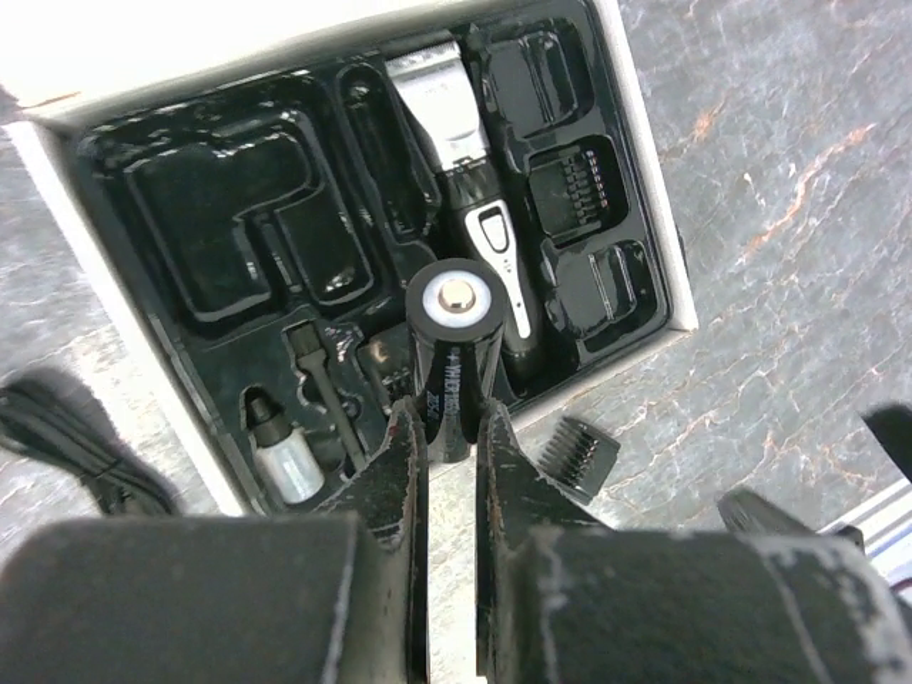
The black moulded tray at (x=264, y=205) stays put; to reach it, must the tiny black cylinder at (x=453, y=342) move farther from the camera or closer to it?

farther

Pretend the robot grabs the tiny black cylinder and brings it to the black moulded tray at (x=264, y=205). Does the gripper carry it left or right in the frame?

left

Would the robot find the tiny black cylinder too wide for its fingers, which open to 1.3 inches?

no

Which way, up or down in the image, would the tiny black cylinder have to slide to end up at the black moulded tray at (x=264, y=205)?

up

